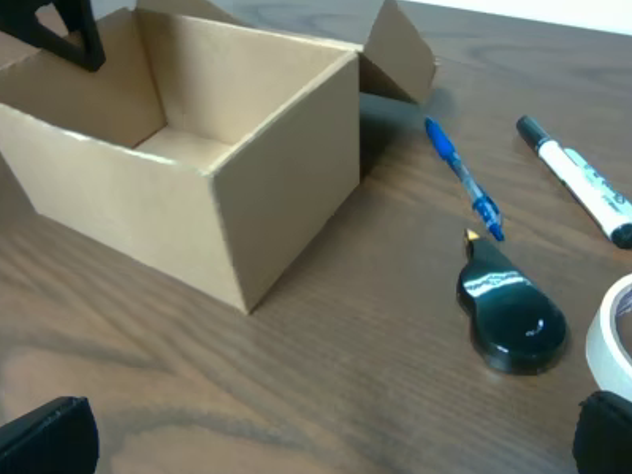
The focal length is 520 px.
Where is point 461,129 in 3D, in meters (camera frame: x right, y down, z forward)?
(0.118, -0.087, 0.413)

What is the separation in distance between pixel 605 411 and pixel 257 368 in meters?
0.202

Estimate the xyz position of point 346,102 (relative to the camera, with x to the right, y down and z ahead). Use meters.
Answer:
(0.018, -0.081, 0.311)

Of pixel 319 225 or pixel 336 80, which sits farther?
pixel 319 225

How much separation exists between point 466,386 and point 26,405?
221 mm

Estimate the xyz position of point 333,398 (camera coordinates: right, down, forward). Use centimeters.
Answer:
(0.9, 7.9, 25.0)

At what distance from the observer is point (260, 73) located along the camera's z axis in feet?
1.171

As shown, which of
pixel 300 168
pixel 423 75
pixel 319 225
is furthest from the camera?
pixel 423 75

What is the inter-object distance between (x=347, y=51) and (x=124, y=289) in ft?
0.642

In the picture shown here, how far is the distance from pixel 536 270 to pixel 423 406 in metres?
0.114

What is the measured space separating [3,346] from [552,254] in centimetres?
32.1

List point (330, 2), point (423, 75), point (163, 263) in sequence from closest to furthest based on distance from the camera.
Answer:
point (163, 263), point (423, 75), point (330, 2)

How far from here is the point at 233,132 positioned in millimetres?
409

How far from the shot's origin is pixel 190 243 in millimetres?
276

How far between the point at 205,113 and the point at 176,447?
0.264 meters

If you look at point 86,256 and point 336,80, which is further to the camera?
point 86,256

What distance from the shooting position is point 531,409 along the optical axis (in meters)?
0.238

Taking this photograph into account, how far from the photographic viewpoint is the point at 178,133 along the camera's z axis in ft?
1.436

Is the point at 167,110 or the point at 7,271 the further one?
the point at 167,110

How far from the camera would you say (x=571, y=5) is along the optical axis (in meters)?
0.534

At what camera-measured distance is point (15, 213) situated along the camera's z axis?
375mm

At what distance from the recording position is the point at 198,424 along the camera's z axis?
24.6 cm

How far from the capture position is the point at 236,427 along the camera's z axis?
24.3 centimetres
